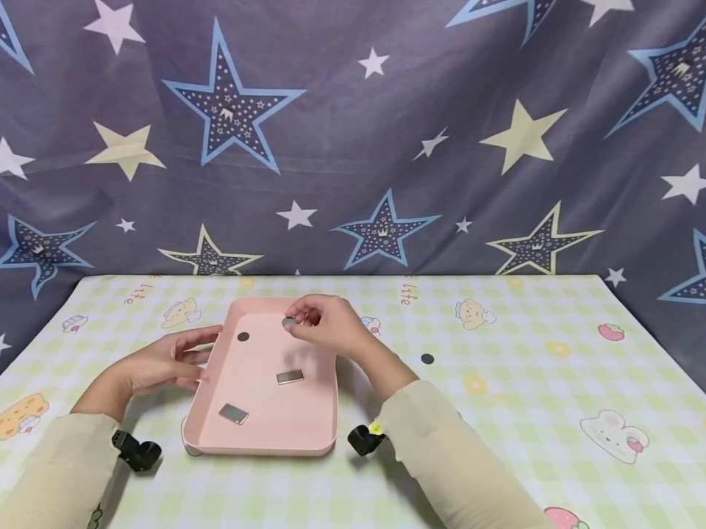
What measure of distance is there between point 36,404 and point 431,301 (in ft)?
2.080

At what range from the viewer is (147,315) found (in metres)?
0.617

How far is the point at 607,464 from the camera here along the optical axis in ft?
1.436

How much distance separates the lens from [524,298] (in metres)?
0.675

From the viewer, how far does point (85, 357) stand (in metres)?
0.539

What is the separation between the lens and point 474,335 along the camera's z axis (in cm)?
59.9

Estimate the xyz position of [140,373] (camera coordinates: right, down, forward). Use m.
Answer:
(-0.256, 0.145, 0.413)

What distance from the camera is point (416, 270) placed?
726mm

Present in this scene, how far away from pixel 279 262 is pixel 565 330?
1.665ft

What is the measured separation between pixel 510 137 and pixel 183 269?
0.631 m

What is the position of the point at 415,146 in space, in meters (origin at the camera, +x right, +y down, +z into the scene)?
(0.085, -0.181, 0.501)

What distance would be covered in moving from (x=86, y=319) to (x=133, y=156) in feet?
1.087

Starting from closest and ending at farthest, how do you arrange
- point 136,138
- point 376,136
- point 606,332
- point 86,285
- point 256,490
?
point 256,490
point 376,136
point 136,138
point 606,332
point 86,285

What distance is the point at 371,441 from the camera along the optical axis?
0.385 meters

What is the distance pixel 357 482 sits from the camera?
0.408 meters

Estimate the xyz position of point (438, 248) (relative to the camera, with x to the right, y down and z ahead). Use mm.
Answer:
(158, -33, 680)

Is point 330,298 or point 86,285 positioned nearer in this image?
point 330,298

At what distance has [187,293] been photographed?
0.663m

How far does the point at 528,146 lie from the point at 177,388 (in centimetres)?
63.6

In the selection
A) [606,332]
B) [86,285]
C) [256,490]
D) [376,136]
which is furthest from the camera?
[86,285]

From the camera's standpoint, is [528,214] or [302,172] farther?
[528,214]

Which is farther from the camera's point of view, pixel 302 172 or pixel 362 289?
pixel 362 289

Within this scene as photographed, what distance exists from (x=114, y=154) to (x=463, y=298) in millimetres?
639
